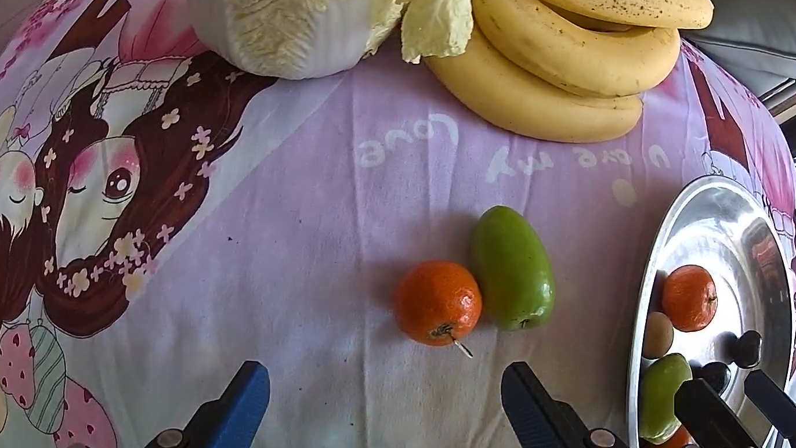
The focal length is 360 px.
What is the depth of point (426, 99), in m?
0.177
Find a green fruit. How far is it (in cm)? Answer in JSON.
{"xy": [512, 270], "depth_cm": 14.4}
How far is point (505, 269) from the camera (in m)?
0.145
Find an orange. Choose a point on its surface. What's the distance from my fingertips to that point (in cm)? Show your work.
Where the fingertips would meet: pixel (382, 365), depth ≈ 13.1 cm
Orange: pixel (437, 299), depth ≈ 13.9 cm
Forward = object depth - fingertip depth = 13.9 - 13.1 = 0.8 cm
Right of the fingertips ≈ 2.2 cm
Down from the fingertips ≈ -2.4 cm
Total distance = sqrt(forward^2 + right^2 + down^2) = sqrt(0.8^2 + 2.2^2 + (-2.4)^2) = 3.4 cm
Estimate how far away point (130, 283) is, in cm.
15.8
